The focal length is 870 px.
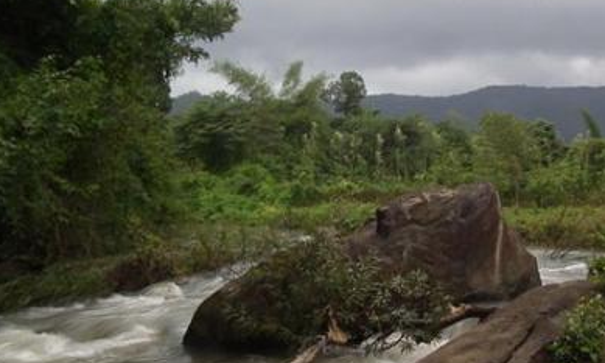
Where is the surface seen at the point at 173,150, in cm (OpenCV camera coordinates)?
(-262, -63, 1818)

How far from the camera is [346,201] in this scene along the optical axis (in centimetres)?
2229

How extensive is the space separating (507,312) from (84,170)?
31.1ft

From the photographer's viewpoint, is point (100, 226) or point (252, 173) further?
point (252, 173)

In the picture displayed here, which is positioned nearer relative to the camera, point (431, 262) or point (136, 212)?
point (431, 262)

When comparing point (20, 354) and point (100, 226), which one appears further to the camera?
point (100, 226)

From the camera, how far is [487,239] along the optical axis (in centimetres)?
996

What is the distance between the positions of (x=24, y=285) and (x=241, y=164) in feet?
57.2

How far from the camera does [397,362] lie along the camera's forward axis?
326 inches

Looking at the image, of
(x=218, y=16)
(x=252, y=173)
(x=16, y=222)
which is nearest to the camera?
(x=16, y=222)

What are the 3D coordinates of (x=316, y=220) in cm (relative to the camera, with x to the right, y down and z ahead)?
(29, 78, 1743)

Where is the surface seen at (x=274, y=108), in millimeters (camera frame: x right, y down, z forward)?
(-1075, -2863, 34635)

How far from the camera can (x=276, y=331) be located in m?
9.18

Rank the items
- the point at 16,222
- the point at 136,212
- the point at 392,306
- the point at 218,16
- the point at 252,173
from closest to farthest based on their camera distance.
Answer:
the point at 392,306
the point at 16,222
the point at 136,212
the point at 218,16
the point at 252,173

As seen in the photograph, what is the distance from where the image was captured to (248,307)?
9.42 meters

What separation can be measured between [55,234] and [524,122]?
1293 cm

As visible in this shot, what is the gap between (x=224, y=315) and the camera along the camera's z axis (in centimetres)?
947

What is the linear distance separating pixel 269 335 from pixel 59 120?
244 inches

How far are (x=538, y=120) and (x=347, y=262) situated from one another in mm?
20784

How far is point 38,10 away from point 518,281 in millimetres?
11681

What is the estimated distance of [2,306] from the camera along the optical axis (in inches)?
518

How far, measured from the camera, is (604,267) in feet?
23.6

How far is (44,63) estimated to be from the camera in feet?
50.2
